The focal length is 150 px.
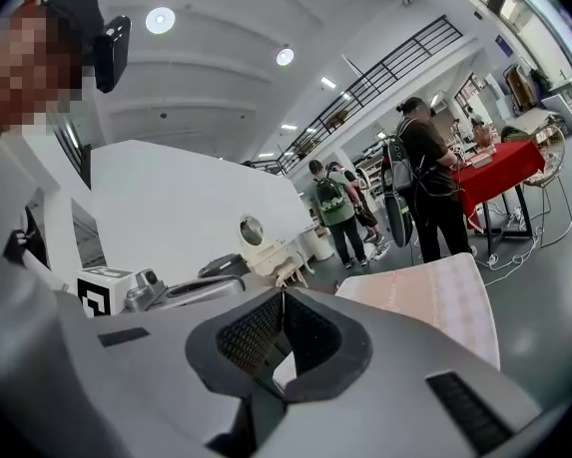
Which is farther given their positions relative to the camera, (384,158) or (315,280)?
(315,280)

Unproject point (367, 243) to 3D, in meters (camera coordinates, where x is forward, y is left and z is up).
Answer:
(2.571, -1.482, -0.289)

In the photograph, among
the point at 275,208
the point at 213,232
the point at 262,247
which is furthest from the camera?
the point at 275,208

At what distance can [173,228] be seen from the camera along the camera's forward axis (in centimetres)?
196.0

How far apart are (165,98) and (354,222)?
6555mm

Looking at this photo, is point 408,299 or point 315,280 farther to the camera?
point 315,280

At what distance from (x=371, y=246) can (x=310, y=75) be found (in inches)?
229.02

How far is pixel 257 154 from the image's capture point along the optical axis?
7152 millimetres

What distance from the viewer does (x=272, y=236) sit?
2.97m

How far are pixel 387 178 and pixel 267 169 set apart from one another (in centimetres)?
569.4

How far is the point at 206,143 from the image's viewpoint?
18.956ft

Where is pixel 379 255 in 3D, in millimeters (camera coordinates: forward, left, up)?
(1974, -1337, -403)

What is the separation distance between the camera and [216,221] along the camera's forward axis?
2.43 metres

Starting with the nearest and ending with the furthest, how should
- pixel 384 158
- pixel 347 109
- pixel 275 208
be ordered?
pixel 384 158, pixel 275 208, pixel 347 109

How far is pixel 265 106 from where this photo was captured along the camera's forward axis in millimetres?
5048

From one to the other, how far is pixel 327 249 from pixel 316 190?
63.12 inches

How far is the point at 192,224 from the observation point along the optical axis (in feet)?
7.11

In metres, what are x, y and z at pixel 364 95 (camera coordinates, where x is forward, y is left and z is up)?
(3.264, -2.419, 3.970)

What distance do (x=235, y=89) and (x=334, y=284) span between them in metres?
6.53

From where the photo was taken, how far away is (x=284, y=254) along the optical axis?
2.54 m

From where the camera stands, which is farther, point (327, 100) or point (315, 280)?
point (327, 100)

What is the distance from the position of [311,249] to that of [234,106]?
5909 mm

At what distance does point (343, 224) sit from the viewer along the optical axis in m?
2.06
